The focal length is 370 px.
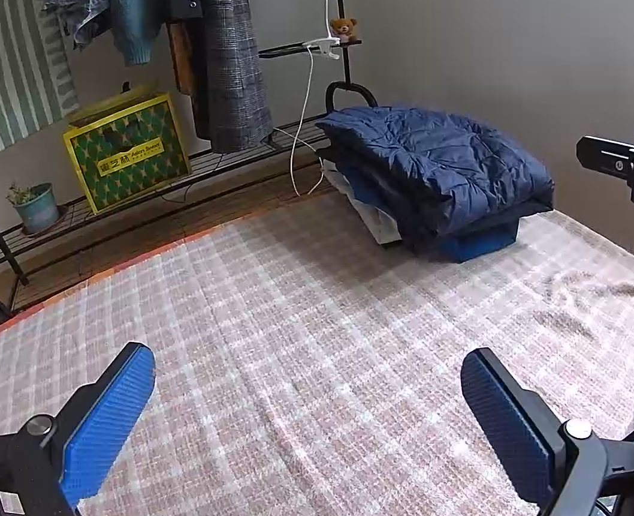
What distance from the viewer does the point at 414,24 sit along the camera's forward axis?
1259 mm

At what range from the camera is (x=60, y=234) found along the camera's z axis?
921 millimetres

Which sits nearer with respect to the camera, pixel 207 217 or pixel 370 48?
pixel 207 217

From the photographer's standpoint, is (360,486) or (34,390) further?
(34,390)

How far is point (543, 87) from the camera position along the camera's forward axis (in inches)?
36.47

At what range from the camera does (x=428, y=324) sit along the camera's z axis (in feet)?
1.358

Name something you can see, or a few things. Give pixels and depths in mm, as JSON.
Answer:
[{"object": "pink-and-white checked blanket", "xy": [302, 320], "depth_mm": 442}]

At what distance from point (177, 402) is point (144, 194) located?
2.711ft

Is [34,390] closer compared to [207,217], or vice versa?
[34,390]

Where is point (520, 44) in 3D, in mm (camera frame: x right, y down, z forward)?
(669, -679, 916)

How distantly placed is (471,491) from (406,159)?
0.406 m

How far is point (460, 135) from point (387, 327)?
0.355 metres

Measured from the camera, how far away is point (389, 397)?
0.343m

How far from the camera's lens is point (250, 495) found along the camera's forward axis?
271mm

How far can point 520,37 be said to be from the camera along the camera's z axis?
90.1cm

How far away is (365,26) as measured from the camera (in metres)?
1.511

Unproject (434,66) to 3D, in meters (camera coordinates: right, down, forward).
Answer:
(0.483, -0.767, 1.296)

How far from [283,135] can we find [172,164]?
441 millimetres
